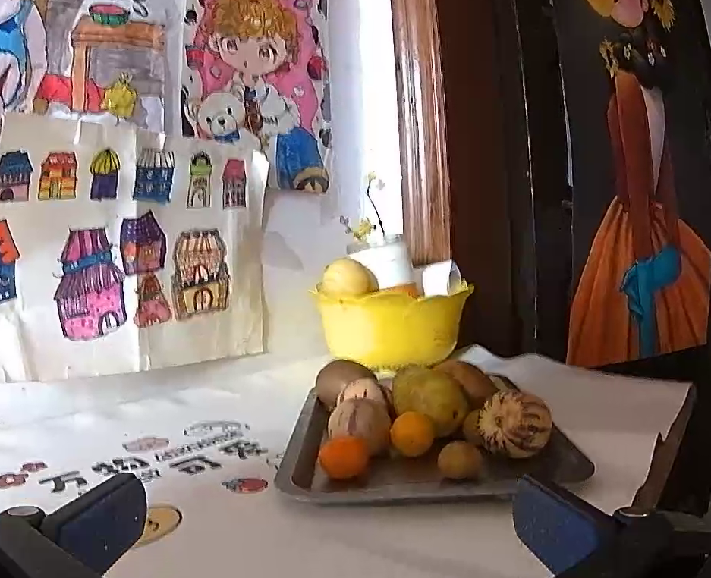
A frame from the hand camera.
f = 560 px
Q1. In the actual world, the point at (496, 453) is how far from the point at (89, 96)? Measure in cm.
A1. About 50.7 cm.

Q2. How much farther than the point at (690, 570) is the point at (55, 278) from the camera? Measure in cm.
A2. About 42.7 cm.

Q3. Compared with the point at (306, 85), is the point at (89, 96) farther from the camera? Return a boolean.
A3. False

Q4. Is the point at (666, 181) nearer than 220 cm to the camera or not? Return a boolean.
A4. True

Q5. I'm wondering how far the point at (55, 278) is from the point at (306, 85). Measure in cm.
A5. About 44.6 cm.

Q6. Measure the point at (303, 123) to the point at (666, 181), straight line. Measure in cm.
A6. About 88.2 cm.

